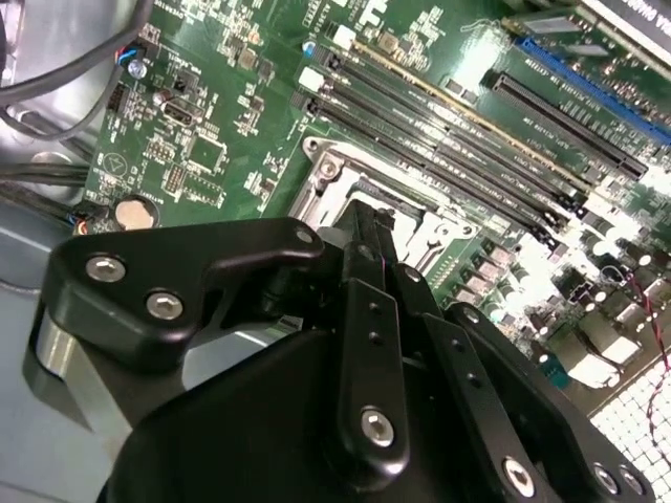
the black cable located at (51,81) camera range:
0.146 metres
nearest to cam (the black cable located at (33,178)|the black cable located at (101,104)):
the black cable located at (101,104)
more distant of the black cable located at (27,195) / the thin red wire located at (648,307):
the black cable
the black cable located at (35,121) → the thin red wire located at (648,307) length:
0.332 metres
